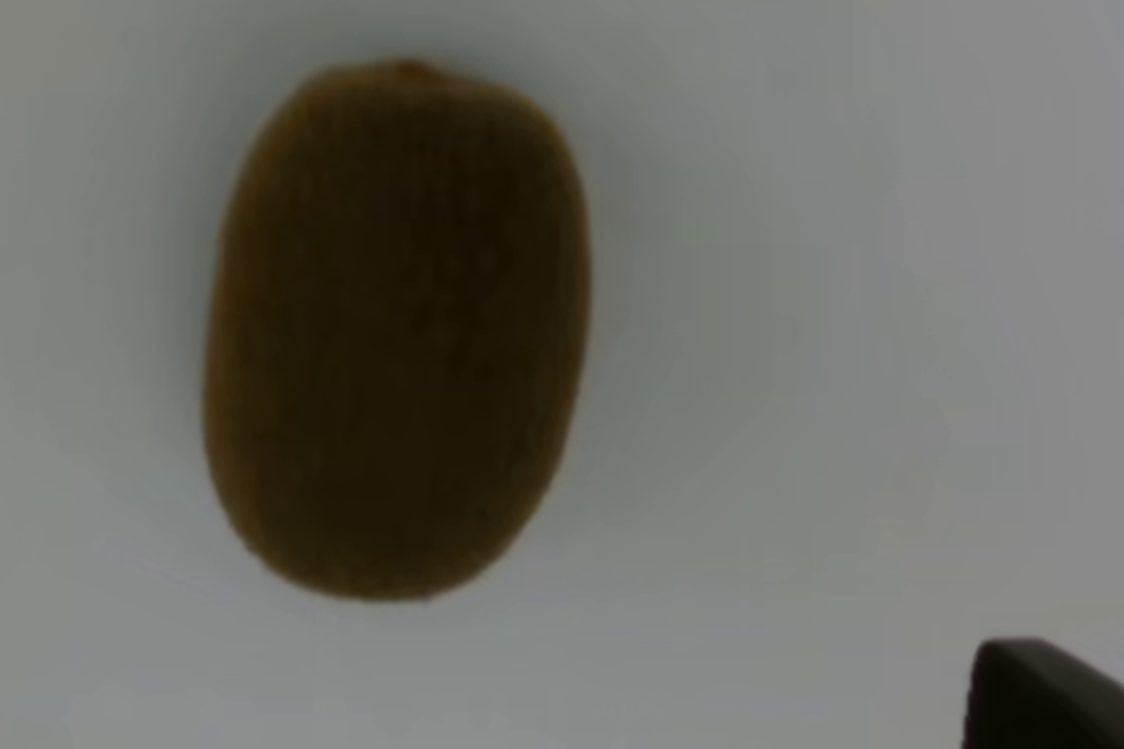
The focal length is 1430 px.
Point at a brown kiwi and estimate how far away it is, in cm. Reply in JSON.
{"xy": [399, 323], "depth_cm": 20.3}
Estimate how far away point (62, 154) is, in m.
0.23
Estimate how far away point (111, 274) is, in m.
0.23
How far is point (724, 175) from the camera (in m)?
0.25
